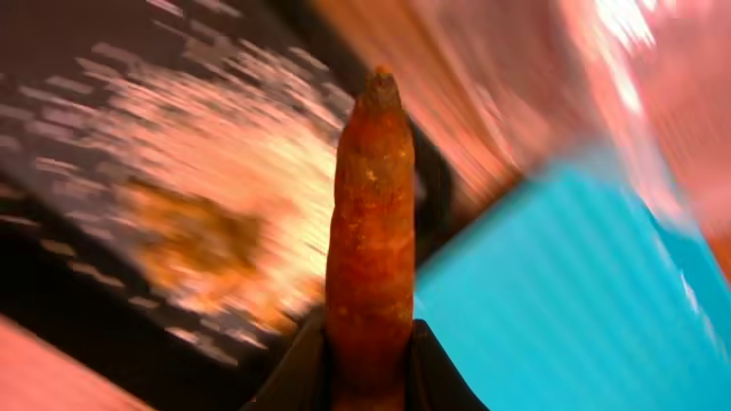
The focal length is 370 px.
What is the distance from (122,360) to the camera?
0.19m

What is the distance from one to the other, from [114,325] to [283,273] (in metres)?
0.09

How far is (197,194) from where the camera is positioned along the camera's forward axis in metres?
0.19

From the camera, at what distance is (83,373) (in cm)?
21.3

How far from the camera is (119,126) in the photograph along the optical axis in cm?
17.8

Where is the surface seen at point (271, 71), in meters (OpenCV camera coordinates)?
(-0.047, -0.067, 0.183)

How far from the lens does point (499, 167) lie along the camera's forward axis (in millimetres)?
221

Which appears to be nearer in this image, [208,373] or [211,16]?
[211,16]

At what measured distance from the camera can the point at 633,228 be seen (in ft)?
0.81

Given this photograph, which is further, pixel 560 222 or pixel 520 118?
pixel 560 222

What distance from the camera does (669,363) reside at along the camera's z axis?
0.28 m

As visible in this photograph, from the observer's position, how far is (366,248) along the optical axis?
76 mm

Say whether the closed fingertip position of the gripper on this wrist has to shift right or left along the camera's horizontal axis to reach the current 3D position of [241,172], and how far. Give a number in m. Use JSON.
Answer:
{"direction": "left", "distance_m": 0.064}

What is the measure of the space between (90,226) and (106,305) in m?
0.04

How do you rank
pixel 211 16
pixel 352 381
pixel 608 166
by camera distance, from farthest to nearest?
pixel 608 166, pixel 211 16, pixel 352 381

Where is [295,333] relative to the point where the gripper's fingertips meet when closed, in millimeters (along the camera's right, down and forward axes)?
(-42, 43, 128)

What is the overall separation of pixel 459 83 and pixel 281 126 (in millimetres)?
98

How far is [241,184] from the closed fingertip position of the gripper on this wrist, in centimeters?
12.6

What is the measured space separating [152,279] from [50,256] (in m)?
0.05

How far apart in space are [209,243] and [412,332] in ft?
0.49

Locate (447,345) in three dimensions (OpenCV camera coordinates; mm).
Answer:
(53, 92, 245)

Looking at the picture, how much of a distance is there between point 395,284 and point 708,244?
0.29 meters

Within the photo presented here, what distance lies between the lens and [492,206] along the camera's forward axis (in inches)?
8.88

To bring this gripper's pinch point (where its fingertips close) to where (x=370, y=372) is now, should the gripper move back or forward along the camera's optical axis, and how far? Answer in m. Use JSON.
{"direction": "back", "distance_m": 0.017}

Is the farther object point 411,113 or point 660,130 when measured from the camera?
point 660,130

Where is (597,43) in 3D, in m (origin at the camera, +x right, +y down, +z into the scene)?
(0.130, -0.092, 0.207)

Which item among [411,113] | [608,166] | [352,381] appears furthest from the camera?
[608,166]
